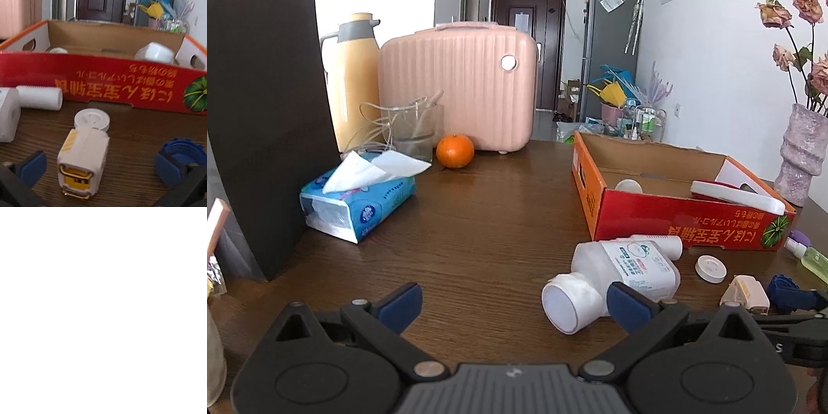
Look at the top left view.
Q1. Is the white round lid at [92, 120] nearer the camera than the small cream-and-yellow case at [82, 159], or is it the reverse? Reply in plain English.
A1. In the depth comparison of the white round lid at [92, 120] and the small cream-and-yellow case at [82, 159], the closer one is the small cream-and-yellow case.

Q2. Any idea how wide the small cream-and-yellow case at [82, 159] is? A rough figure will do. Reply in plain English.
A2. Edge to edge, the small cream-and-yellow case at [82, 159] spans 35 millimeters.

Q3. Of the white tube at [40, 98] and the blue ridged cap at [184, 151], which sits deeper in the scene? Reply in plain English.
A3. Of the white tube at [40, 98] and the blue ridged cap at [184, 151], the one with the larger depth is the white tube.

